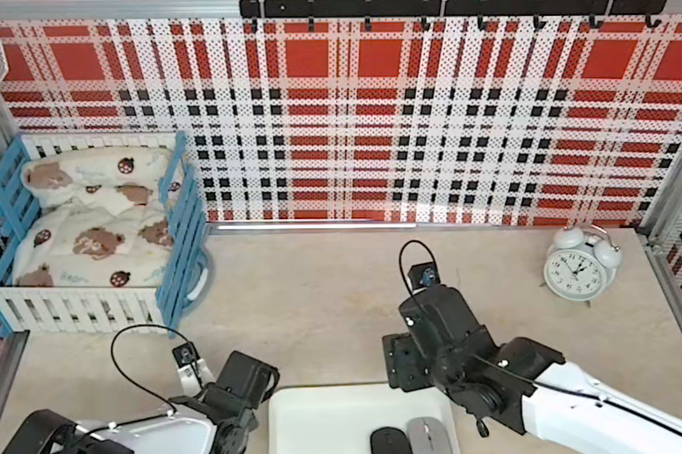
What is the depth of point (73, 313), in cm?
104.9
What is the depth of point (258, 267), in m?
1.169
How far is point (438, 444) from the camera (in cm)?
92.9
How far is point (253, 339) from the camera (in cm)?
108.3
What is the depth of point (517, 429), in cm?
59.8
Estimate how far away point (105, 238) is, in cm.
109.1
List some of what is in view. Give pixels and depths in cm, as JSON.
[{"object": "bear print pillow", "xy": [133, 176], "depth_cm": 109.4}, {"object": "bear print blanket", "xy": [62, 244], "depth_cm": 108.8}, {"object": "white twin-bell alarm clock", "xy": [581, 266], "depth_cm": 106.5}, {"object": "blue white toy crib", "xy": [85, 231], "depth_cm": 110.4}]
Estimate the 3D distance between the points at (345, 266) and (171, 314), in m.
0.324
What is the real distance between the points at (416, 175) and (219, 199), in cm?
38.6
